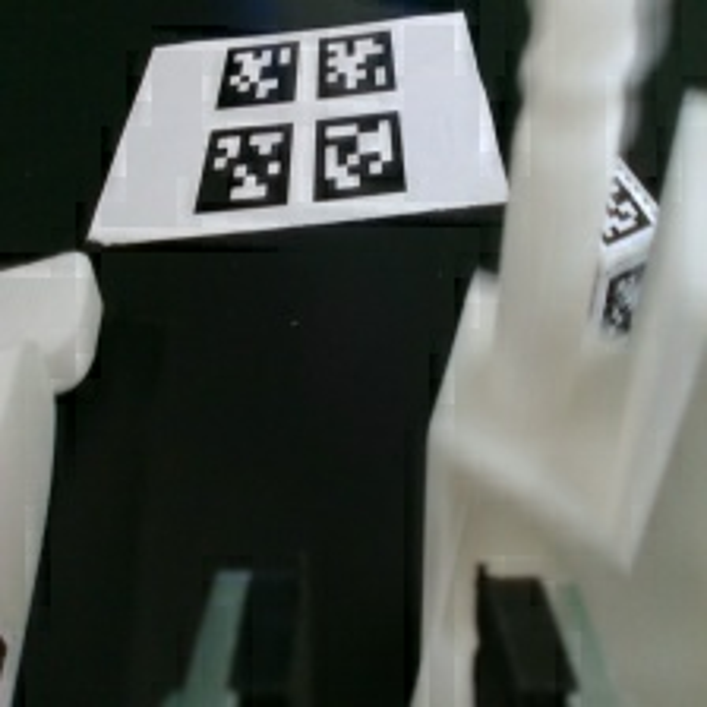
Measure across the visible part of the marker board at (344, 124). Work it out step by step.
True span ≈ 21.4 cm
Edge pixels: (117, 150), (487, 108)
Span in the image = √((487 - 117)² + (150 - 108)²) = 372 px
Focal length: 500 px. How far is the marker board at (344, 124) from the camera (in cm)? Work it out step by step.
Depth = focal length · true span / span in the image = 500 · 21.4 / 372 = 28.8 cm
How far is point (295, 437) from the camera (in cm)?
18.9
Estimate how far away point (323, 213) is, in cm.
25.1
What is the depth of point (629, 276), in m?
0.188
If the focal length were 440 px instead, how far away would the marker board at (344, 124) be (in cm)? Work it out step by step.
Depth = focal length · true span / span in the image = 440 · 21.4 / 372 = 25.3 cm
